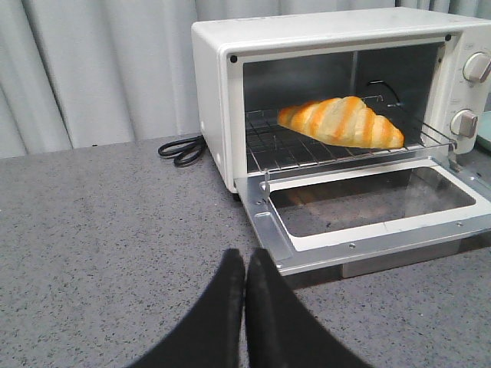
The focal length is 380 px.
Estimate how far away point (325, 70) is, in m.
0.625
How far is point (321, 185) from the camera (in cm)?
46.5
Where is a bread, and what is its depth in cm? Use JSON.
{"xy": [336, 122], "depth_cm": 43.9}
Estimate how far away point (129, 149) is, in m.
0.651
